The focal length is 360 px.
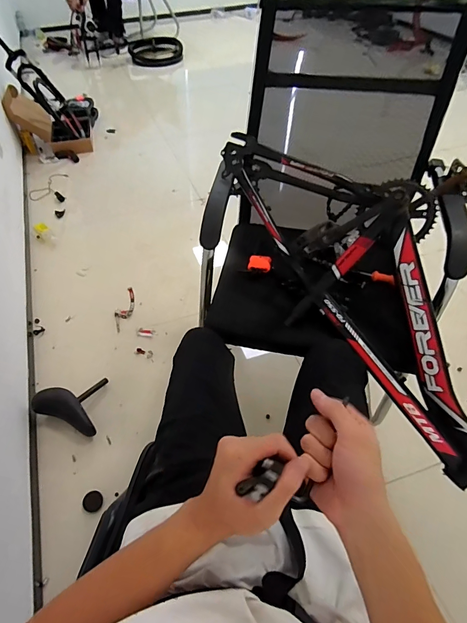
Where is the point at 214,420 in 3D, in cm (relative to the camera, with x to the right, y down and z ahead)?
(-3.6, 18.5, 60.1)

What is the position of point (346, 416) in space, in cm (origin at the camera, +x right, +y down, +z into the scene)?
(10.6, 10.2, 35.5)

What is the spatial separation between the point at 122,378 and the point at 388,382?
84.3 centimetres

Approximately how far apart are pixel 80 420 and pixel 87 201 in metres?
1.331

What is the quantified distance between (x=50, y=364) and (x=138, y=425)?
0.406 meters

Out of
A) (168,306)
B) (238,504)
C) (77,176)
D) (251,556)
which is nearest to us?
(238,504)

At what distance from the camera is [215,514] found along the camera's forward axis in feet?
1.068

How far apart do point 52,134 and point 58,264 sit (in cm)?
117.4

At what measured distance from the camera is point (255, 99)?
0.914 m

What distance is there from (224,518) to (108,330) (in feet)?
3.760

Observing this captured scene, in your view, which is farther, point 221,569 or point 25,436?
point 25,436

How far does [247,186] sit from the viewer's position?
84.9 cm

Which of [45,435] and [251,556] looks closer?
[251,556]

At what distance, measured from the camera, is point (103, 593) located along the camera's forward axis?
312mm

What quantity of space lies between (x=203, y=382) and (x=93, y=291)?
100.1 centimetres

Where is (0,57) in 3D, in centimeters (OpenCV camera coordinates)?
(-128.1, -137.7, 193.5)

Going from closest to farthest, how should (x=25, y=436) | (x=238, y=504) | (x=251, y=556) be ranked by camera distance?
1. (x=238, y=504)
2. (x=251, y=556)
3. (x=25, y=436)

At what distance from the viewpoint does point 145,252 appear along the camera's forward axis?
165.4 centimetres

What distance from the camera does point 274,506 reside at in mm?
310

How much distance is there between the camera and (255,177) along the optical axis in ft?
3.184

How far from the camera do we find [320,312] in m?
0.814

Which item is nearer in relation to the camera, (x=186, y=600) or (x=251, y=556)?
(x=186, y=600)

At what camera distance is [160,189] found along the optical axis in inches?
76.88
